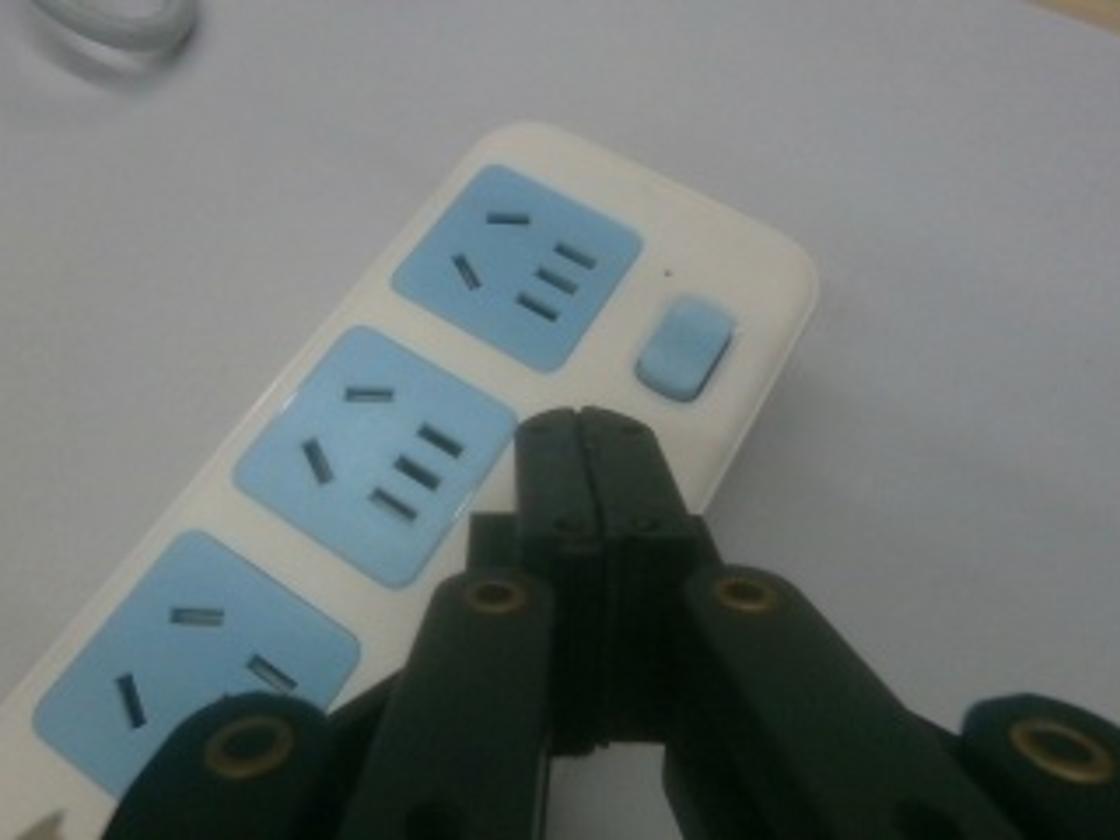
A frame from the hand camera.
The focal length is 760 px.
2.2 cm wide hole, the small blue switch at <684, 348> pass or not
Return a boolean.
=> true
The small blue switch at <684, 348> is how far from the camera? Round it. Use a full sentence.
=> The small blue switch at <684, 348> sits 13 cm from the camera.
